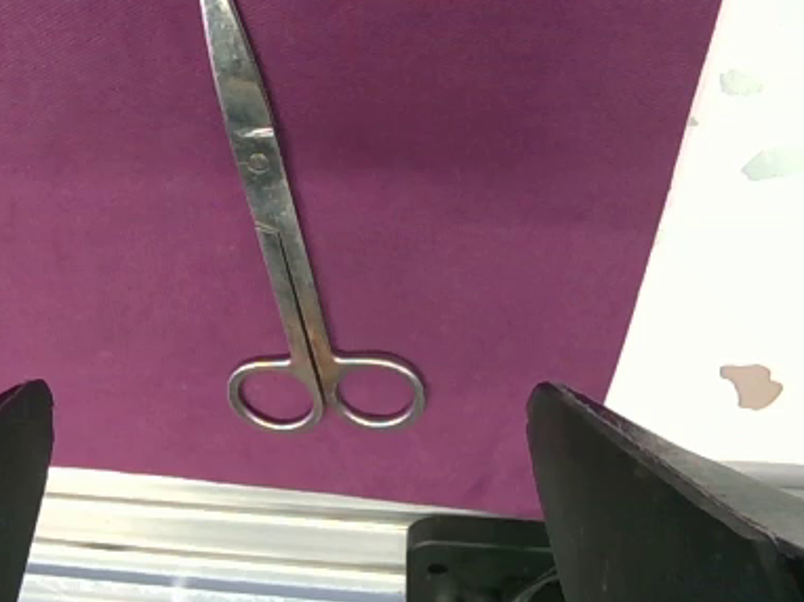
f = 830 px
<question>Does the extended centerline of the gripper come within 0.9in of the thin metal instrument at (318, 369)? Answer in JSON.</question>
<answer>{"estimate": false}</answer>
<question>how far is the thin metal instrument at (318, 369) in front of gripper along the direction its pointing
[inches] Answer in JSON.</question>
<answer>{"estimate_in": 2}</answer>
